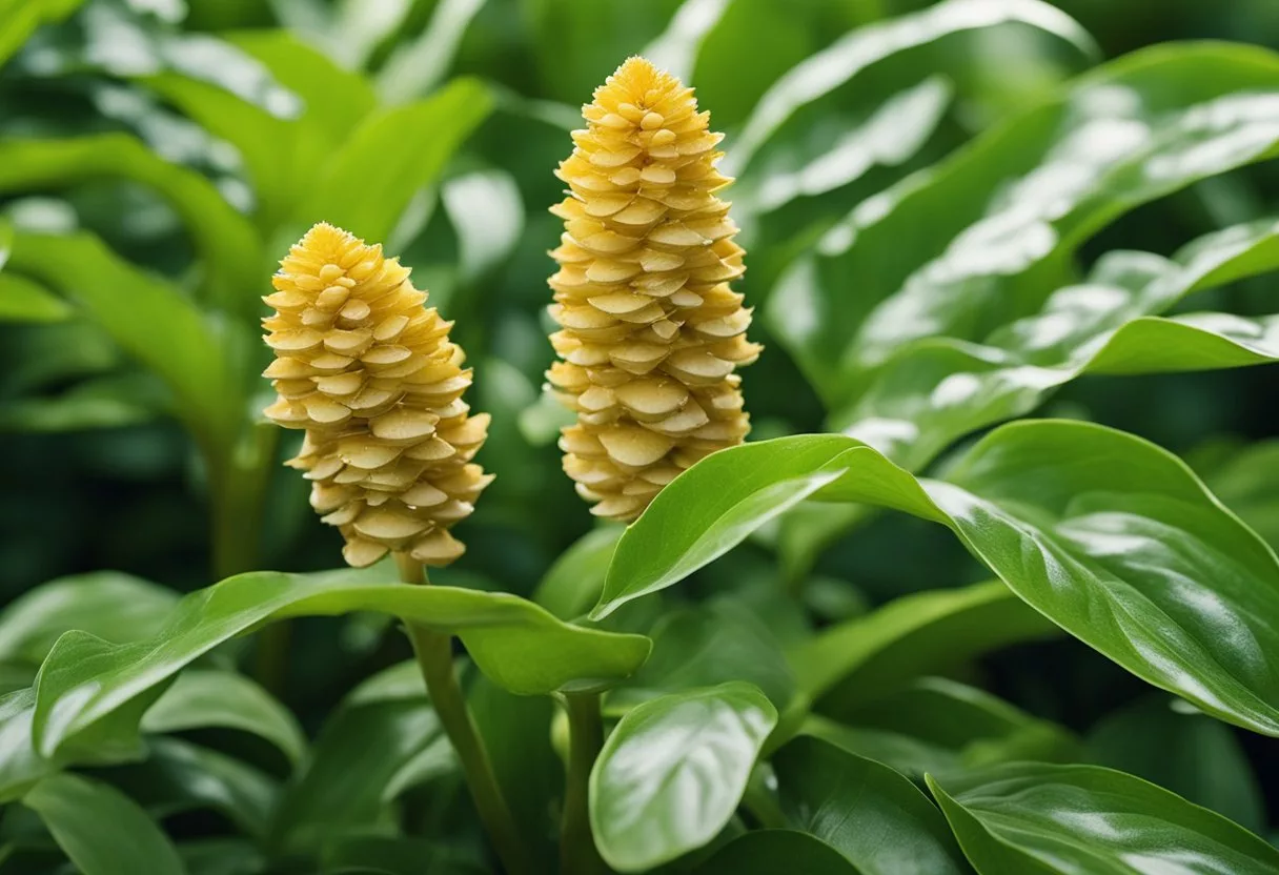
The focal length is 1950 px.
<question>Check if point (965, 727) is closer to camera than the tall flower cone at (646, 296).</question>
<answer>no</answer>
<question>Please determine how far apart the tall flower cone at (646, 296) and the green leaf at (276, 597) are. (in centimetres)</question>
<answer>roughly 18.2 centimetres</answer>
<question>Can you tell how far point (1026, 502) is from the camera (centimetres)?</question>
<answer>I'd estimate 81.8 centimetres.</answer>
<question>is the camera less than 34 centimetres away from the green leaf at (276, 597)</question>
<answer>no</answer>
